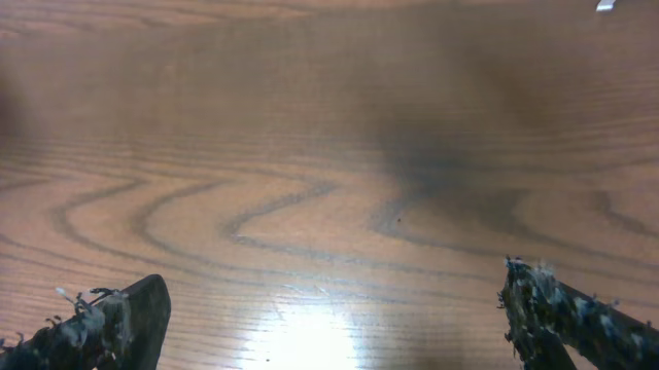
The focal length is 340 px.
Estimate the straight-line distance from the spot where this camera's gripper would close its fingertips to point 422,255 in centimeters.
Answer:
19.9

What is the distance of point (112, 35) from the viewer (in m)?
0.380

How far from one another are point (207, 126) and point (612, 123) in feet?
1.182

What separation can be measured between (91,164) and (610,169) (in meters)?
0.482

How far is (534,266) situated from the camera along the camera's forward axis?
25.8 centimetres

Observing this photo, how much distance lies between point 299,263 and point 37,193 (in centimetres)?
29.6

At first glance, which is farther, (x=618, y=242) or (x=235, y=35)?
(x=235, y=35)

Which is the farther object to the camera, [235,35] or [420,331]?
[235,35]

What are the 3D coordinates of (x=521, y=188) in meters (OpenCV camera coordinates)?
(0.161, 0.004, 0.274)

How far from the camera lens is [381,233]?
0.936 ft

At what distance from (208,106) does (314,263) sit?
191 millimetres

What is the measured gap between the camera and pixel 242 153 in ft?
1.059

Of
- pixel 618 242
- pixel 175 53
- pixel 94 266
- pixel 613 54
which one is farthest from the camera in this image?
pixel 175 53

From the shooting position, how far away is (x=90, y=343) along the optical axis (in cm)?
6.6

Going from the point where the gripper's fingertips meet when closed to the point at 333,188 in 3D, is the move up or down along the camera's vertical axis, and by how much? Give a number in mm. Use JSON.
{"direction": "up", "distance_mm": 30}

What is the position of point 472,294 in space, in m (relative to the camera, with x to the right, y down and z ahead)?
(0.115, 0.088, 0.263)

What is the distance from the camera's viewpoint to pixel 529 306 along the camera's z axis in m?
0.082

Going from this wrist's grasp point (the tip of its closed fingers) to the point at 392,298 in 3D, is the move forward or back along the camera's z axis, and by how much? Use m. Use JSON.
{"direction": "forward", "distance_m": 0.178}

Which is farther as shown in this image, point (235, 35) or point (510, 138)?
point (235, 35)

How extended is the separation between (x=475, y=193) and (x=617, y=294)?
123mm

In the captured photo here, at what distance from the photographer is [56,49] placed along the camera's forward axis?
15.33 inches

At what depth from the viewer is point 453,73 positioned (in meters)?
0.304

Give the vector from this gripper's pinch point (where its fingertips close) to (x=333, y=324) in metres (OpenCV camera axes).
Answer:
(0.006, 0.082, 0.181)

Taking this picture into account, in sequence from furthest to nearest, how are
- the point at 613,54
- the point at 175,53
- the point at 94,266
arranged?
the point at 175,53
the point at 94,266
the point at 613,54

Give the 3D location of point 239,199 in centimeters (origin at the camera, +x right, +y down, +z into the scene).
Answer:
(-8.2, 1.5, 31.3)

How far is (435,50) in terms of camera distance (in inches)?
12.27

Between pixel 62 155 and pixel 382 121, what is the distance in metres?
0.341
